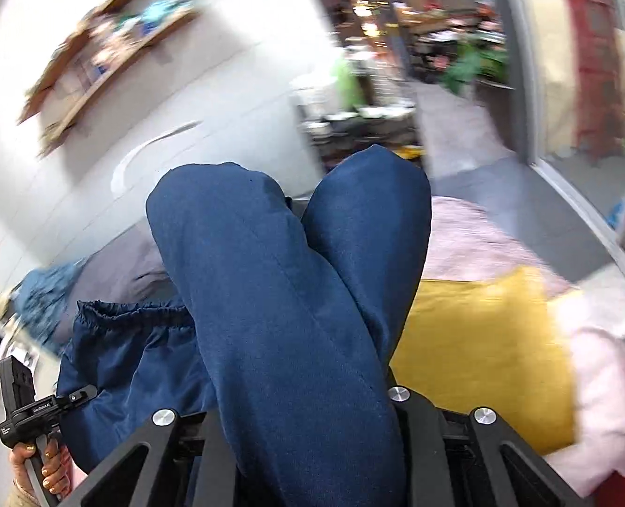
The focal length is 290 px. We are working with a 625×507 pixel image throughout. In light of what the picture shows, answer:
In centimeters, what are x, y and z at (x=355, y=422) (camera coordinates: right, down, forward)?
(1.0, 3.9, 5.9)

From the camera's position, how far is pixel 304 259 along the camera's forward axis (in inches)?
3.44

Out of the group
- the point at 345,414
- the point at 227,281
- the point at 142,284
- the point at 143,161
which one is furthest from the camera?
the point at 143,161

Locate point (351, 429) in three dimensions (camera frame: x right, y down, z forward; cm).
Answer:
(0.9, 4.1, 5.8)

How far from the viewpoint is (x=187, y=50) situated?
1.004m

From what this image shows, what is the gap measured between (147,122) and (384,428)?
161.6 cm

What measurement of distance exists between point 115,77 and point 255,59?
2.391 ft

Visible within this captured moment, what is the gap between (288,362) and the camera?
0.067 m

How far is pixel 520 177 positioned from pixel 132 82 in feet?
7.166

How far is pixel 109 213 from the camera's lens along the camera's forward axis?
1569mm

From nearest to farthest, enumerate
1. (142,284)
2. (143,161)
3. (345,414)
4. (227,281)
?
(345,414), (227,281), (142,284), (143,161)

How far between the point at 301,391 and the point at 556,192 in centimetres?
178.4

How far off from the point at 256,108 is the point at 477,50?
65.65 inches

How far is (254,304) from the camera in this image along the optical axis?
0.076 meters

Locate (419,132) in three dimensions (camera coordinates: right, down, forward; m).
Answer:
(0.311, -0.361, 0.760)

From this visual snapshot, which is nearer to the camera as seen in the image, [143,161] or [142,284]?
[142,284]

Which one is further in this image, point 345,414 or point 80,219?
point 80,219

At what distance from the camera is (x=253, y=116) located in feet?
4.127

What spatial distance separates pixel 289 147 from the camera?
139.4cm

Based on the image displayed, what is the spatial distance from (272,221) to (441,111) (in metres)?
2.950

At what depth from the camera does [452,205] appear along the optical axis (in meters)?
0.518

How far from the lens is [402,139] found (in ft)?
2.550

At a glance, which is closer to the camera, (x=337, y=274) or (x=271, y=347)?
(x=271, y=347)
